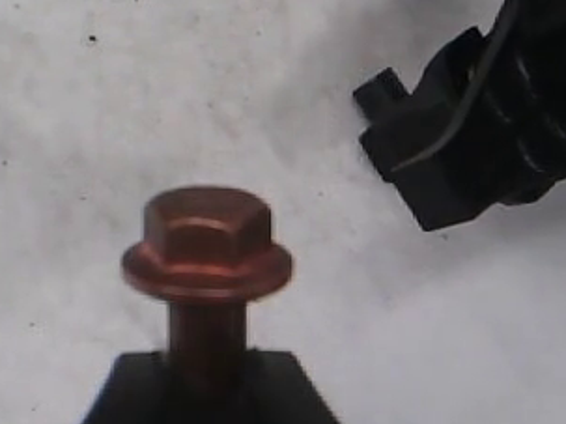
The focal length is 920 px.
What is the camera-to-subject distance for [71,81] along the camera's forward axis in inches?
12.30

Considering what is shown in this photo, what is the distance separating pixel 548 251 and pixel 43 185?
203 mm

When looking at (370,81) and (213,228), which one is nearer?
(213,228)

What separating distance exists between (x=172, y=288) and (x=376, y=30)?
0.293 metres

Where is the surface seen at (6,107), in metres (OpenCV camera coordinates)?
(-0.092, -0.035, 0.300)

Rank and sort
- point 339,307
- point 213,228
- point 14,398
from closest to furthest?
point 213,228
point 14,398
point 339,307

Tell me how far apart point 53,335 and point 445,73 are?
0.159 meters

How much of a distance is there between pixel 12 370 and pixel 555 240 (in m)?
0.222

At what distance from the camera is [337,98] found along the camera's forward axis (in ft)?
1.173

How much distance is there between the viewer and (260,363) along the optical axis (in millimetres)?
111

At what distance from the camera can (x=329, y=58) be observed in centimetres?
36.0

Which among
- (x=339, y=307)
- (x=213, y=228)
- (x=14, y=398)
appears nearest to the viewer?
(x=213, y=228)

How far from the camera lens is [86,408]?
0.290 meters

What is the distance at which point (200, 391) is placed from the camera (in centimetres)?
10.0

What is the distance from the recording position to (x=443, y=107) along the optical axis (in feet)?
1.036

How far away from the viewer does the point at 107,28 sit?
1.059 ft

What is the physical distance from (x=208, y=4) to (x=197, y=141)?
0.055 m

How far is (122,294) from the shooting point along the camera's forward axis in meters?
0.303

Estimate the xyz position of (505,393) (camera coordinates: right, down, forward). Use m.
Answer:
(0.082, 0.067, 0.358)

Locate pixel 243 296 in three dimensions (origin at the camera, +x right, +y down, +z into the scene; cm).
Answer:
(-0.4, 0.9, 9.6)

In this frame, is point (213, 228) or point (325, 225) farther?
point (325, 225)
